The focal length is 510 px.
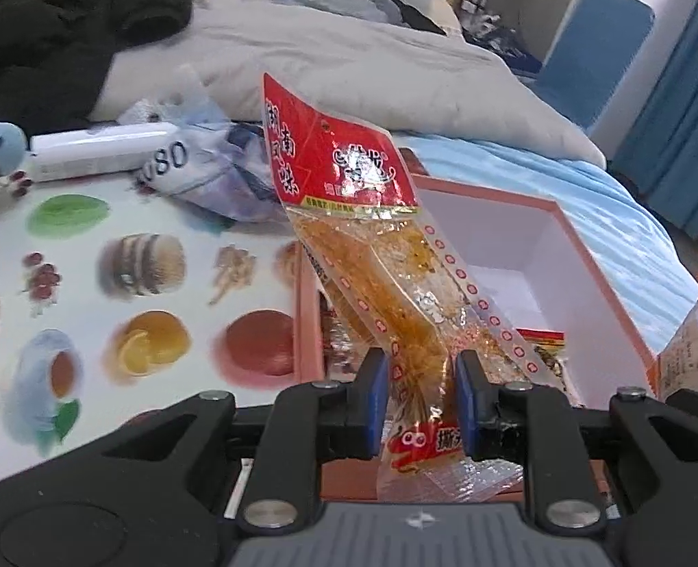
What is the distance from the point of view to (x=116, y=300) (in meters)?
0.483

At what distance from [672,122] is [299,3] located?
1867 mm

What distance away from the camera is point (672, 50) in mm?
1908

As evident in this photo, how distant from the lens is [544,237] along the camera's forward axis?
616 mm

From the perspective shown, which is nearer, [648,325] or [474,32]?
[648,325]

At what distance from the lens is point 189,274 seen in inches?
21.07

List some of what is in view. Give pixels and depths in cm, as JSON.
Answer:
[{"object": "blue-white tissue pack", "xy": [205, 169], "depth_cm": 57.8}, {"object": "bed", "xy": [356, 66], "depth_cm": 89.7}]

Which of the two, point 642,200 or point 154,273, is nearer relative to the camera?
point 154,273

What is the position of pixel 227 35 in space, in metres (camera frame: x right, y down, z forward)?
(-0.229, -0.430, 0.816)

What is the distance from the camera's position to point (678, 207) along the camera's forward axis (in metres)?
2.052

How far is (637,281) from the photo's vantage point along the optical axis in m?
0.721

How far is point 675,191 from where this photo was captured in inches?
80.36

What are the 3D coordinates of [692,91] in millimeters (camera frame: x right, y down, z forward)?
(1586, -890, 1882)

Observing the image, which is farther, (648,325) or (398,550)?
(648,325)

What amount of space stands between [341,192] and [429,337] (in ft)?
0.209

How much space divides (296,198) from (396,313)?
52 mm

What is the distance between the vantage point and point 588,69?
1.623 m

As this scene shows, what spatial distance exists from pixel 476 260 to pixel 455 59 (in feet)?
2.246
